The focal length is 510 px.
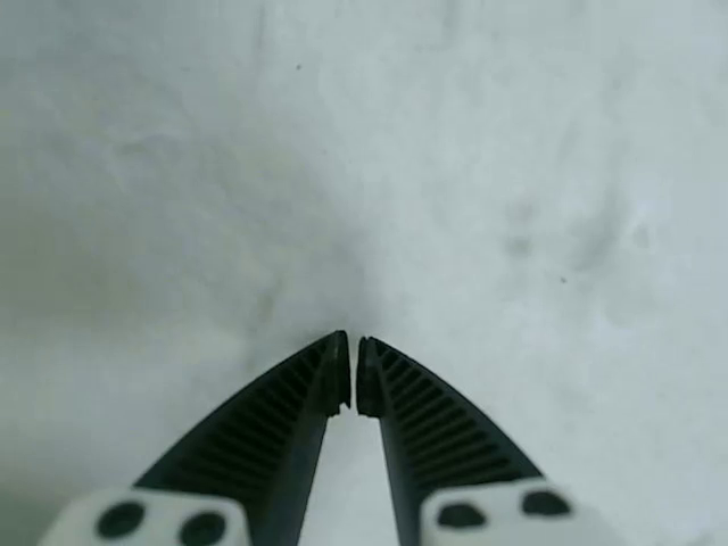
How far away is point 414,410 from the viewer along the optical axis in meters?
0.099

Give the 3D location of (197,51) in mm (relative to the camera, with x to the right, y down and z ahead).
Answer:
(-36, -45, 104)

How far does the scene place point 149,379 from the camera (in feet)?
0.417

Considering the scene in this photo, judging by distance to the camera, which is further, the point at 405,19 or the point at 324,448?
the point at 324,448

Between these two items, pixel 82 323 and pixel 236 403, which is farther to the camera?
pixel 82 323

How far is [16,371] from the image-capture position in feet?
0.412

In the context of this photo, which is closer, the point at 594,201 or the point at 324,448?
the point at 594,201

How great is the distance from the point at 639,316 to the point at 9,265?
148 mm

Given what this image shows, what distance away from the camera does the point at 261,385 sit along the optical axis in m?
0.105

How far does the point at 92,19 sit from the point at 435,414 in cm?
10.2

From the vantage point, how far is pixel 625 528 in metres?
0.145

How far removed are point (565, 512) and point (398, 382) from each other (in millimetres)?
41

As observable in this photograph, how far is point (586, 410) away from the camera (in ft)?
0.435

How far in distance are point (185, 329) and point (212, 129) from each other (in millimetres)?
47

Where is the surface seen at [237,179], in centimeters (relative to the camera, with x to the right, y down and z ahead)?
(-3.0, -2.1, 11.2)

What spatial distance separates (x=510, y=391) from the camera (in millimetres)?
130

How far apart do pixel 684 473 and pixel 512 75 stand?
11.6 cm

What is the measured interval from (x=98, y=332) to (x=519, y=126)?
0.353 ft

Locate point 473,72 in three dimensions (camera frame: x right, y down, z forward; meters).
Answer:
(0.020, -0.042, 0.106)

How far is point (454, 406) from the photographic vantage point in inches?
3.91

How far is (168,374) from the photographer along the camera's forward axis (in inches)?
5.00
